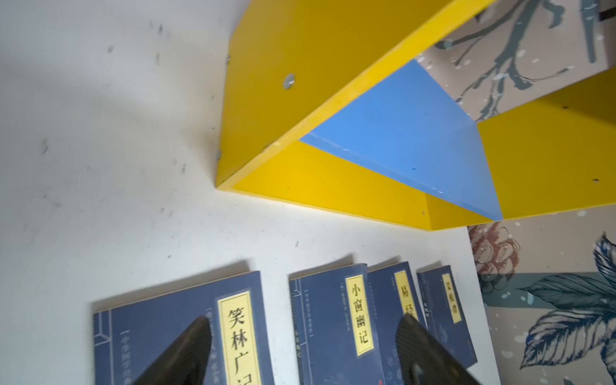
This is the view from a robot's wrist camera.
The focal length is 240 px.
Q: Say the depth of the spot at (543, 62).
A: 59cm.
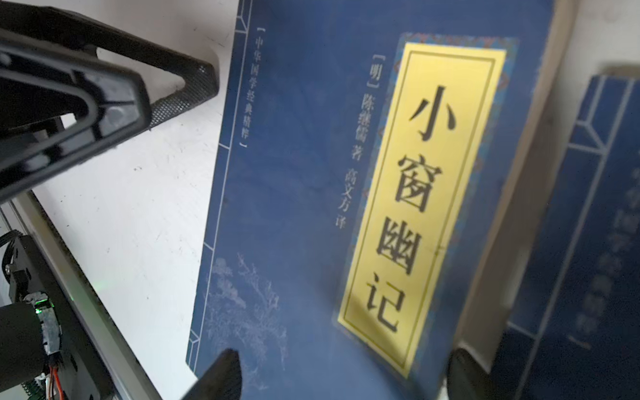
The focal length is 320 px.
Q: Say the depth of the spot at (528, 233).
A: 9cm.
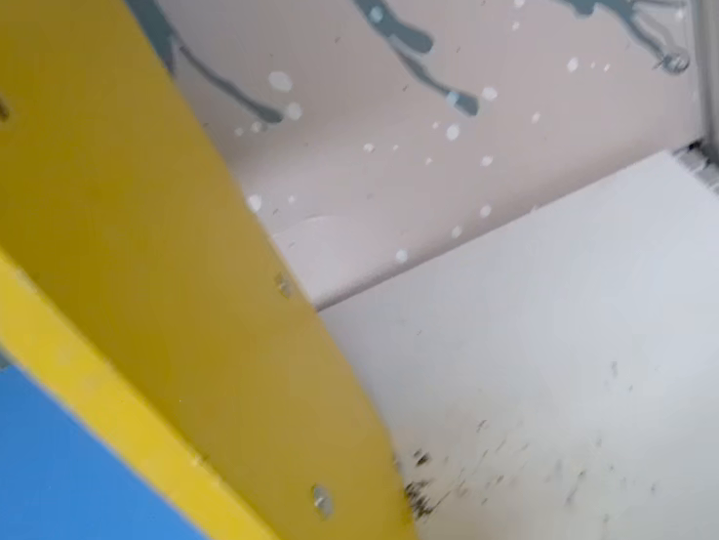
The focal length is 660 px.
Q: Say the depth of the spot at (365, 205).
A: 55cm.
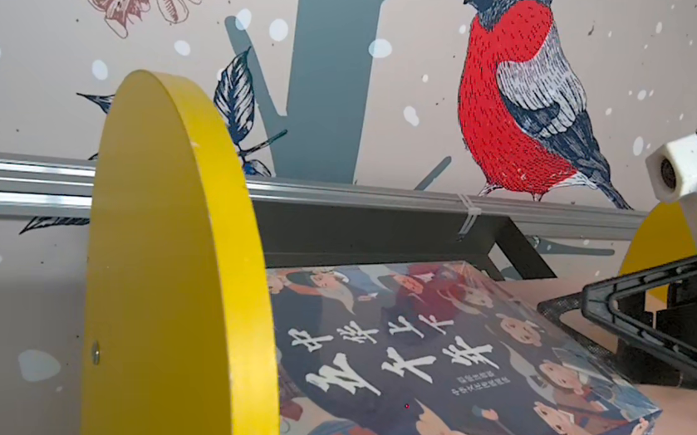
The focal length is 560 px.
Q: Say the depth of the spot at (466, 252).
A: 64cm.
